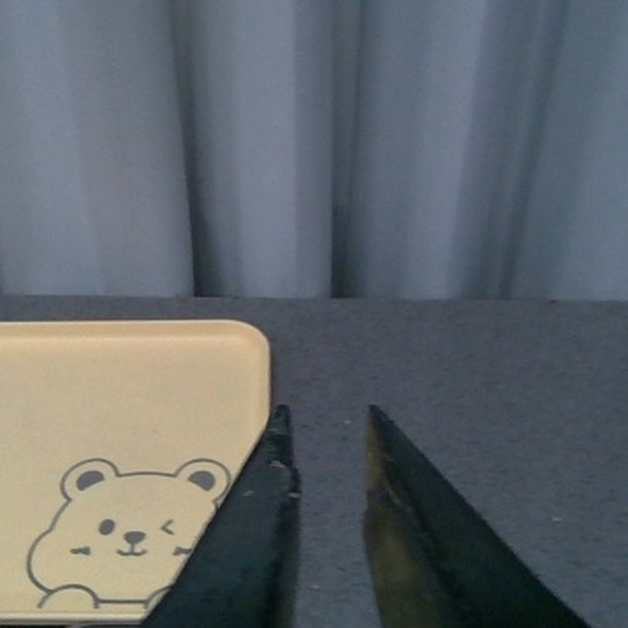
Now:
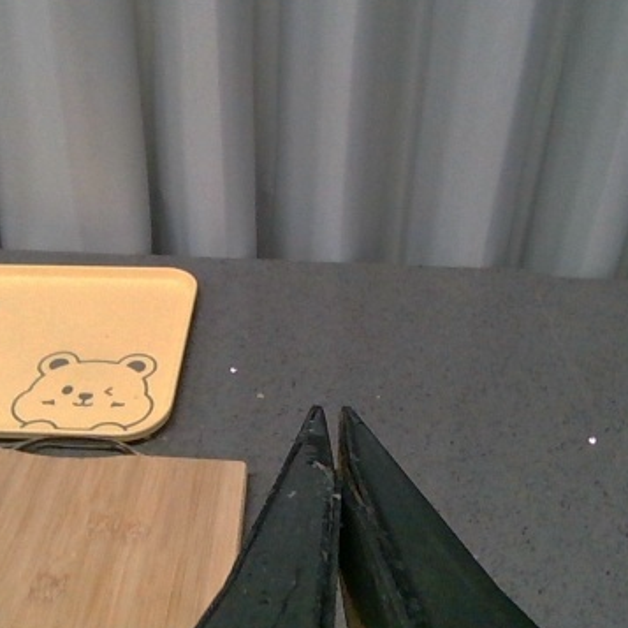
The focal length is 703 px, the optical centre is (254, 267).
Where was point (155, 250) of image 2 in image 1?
[199, 289]
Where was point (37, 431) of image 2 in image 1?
[70, 614]
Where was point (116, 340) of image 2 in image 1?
[169, 436]
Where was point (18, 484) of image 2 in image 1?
out of view
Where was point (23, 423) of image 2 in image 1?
[46, 591]
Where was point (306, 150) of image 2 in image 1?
[403, 154]
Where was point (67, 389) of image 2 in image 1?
[107, 526]
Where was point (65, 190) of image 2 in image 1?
[81, 218]
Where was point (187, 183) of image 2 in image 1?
[243, 203]
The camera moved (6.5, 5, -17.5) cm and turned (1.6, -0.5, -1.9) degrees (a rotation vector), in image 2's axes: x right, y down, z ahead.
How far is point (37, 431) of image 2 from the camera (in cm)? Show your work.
Same point in image 1: (70, 614)
Lens distortion: small
Without the rotation = (70, 614) rotated by (-1.6, 0.5, 1.9) degrees = (62, 632)
Shift in y = 632 - 431 = 201 px
Pixels from centre = 632 - 267 = 365 px
Depth = (focal length * move down - pixels from centre * move ahead) / shift = (703 * 5 - 365 * (-17.5)) / 201 = (3515 - (-6387.5)) / 201 = 9902.5 / 201 = 49.3 cm
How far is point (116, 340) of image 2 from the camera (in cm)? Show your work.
Same point in image 1: (169, 436)
Lens distortion: small
Without the rotation = (169, 436) rotated by (-1.6, 0.5, 1.9) degrees = (169, 454)
Shift in y = 454 - 340 = 114 px
Pixels from centre = 454 - 267 = 187 px
Depth = (focal length * move down - pixels from centre * move ahead) / shift = (703 * 5 - 187 * (-17.5)) / 114 = (3515 - (-3272.5)) / 114 = 6787.5 / 114 = 59.5 cm
